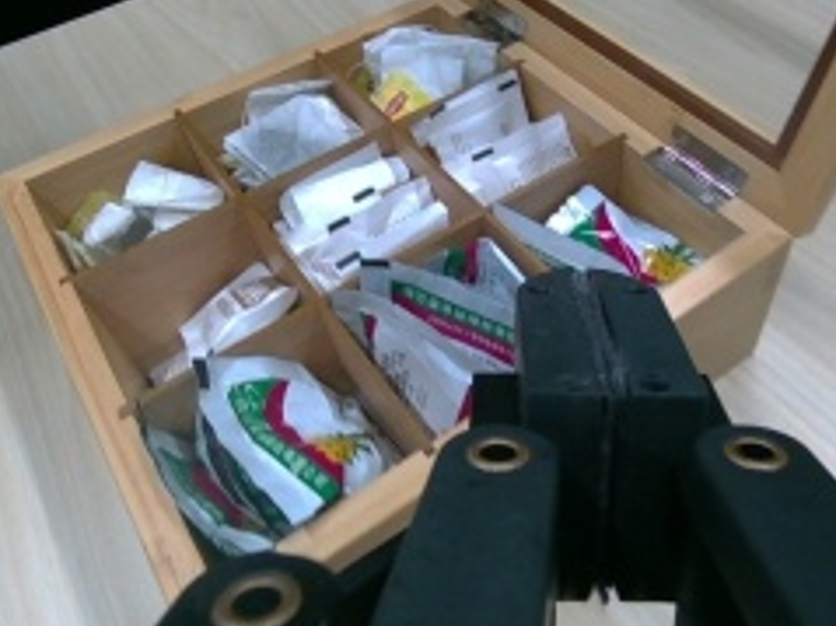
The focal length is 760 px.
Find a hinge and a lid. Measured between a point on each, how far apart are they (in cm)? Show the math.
Hinge: at (687, 162), depth ≈ 30.0 cm
Lid: at (743, 50), depth ≈ 28.4 cm
Difference in the image plane ≈ 4.3 cm
Depth difference = 30.0 - 28.4 = 1.6 cm
Distance = sqrt(difference in the image plane^2 + depth difference^2) = sqrt(4.3^2 + 1.6^2) = 4.6 cm
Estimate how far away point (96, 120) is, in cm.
45.8
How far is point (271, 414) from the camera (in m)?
0.243
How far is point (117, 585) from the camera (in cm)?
27.7
